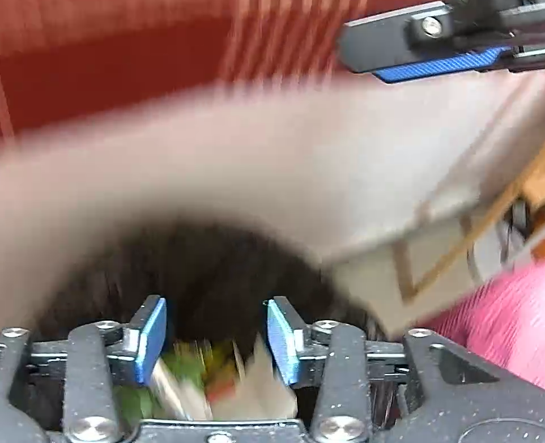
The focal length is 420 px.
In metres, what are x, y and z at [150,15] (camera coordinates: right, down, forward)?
(-0.056, -0.098, 0.177)

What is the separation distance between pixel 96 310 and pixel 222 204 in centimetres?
18.7

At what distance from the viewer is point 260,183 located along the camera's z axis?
44.3 cm

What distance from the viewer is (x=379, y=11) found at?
241 millimetres

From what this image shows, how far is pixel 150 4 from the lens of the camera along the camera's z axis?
6.80 inches

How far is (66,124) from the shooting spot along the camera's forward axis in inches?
8.18

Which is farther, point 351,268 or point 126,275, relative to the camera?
point 351,268

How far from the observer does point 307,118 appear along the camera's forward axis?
38.5 centimetres

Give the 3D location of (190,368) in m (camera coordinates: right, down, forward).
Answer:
(-0.078, 0.146, 0.396)

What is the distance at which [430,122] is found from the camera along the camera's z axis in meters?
0.511

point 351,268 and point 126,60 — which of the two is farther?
point 351,268

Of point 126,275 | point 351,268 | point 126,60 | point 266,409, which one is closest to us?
point 126,60

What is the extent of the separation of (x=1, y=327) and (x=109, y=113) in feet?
1.276

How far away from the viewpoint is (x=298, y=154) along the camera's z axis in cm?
42.8

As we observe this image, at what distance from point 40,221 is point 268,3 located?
264 mm

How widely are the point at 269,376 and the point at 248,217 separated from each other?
0.599 feet

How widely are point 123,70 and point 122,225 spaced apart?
0.219 metres

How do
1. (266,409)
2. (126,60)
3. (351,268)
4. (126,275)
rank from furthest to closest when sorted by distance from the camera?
(351,268)
(266,409)
(126,275)
(126,60)

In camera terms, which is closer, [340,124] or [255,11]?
[255,11]

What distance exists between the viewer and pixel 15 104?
178 mm

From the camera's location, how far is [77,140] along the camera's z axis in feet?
0.912

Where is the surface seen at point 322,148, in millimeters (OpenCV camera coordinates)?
(53, -76, 439)

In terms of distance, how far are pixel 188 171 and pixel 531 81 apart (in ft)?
1.860
